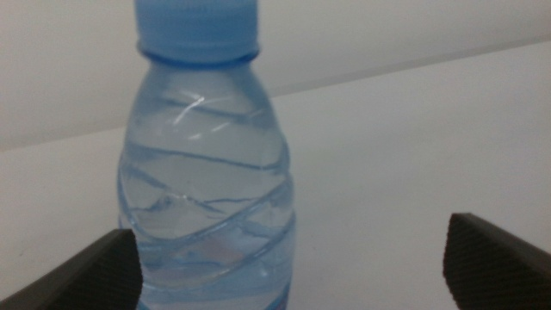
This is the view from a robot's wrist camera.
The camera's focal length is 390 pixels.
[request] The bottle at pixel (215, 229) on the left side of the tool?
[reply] yes
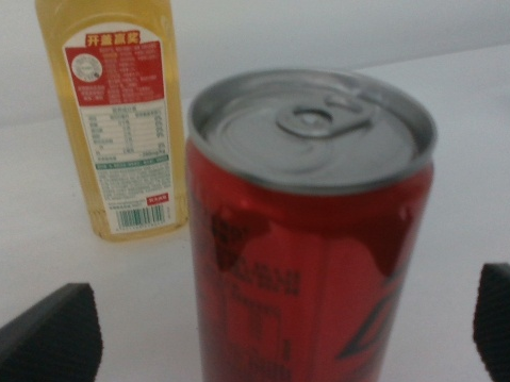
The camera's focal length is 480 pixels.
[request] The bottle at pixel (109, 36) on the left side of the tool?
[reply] yes
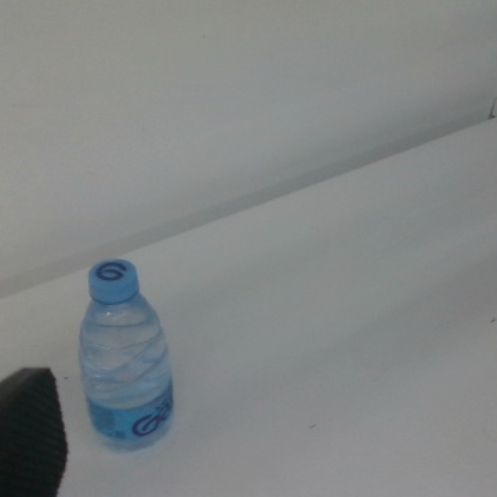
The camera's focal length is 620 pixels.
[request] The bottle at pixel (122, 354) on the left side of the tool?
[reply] yes
